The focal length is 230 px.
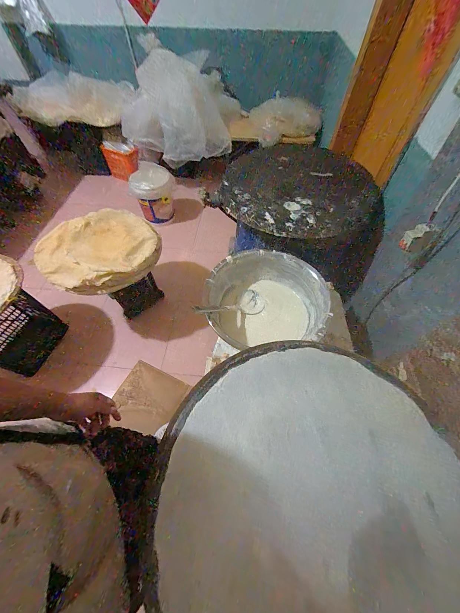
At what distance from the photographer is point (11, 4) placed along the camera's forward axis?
4.947 ft

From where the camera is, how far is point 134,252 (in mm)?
1121

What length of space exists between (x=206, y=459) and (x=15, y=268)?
1.236 meters

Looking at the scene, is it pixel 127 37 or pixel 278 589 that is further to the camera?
pixel 127 37

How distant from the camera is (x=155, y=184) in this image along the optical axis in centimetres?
168.0

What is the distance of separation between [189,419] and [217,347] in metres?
0.400

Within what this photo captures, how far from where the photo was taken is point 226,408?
0.439 metres

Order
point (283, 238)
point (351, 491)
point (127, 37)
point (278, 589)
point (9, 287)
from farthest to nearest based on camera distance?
point (127, 37) → point (9, 287) → point (283, 238) → point (351, 491) → point (278, 589)

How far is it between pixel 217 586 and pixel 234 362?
315mm

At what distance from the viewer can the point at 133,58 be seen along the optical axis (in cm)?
153.6

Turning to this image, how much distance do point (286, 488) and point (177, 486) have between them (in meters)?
0.178

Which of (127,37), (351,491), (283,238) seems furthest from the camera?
(127,37)

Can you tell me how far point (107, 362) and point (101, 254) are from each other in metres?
0.649

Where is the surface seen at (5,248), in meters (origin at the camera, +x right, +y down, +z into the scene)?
(-1.180, -0.303, 1.228)

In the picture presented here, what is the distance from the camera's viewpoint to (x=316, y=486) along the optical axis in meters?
0.369

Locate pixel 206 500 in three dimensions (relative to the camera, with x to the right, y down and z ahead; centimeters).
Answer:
(-3.8, 31.2, 37.6)

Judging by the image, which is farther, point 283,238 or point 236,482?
point 283,238

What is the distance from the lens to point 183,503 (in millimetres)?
374

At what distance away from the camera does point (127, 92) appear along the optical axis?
5.358ft

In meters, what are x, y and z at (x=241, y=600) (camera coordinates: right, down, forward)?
(0.015, 0.387, 0.307)

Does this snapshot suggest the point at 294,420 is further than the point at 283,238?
No

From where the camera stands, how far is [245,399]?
445mm

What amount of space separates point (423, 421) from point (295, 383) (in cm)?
22.2
